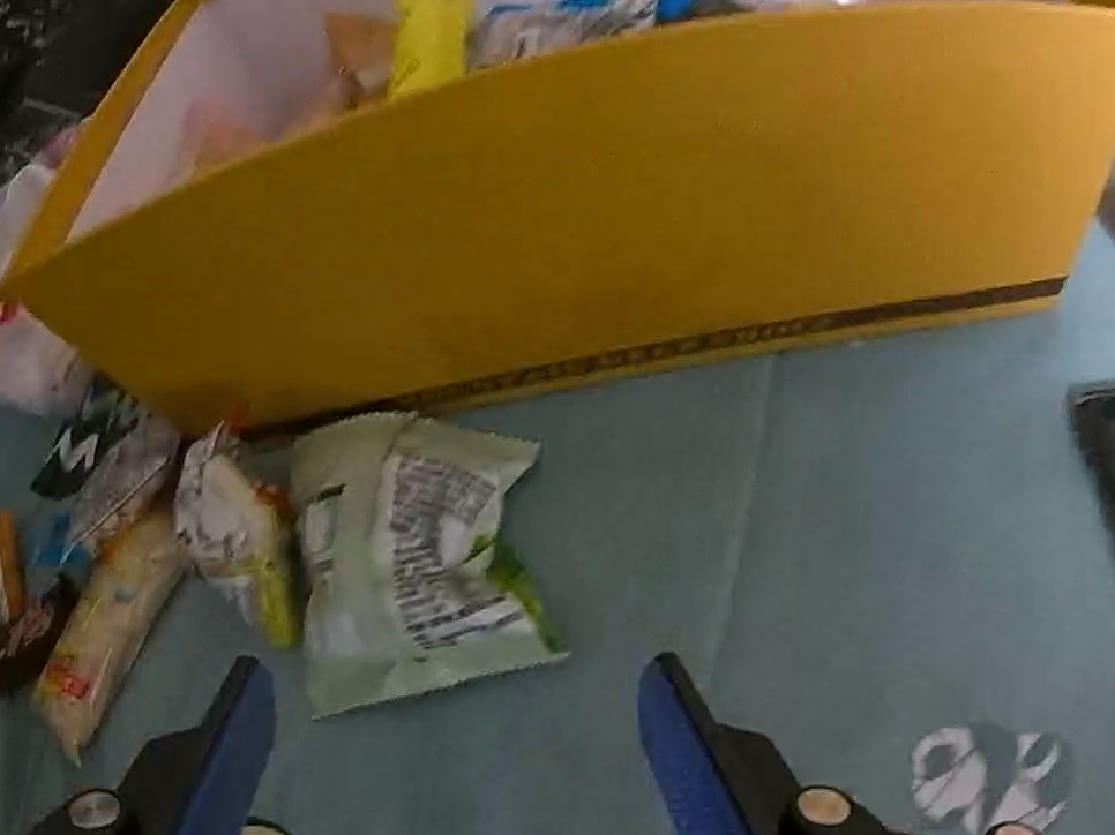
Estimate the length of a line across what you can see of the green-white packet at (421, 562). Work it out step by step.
True span ≈ 8.3 cm
Edges: (402, 413), (438, 687)
Span in pixels = √((438 − 402)² + (687 − 413)²) = 276 px
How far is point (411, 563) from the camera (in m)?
0.187
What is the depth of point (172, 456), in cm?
24.8
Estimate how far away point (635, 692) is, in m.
0.182
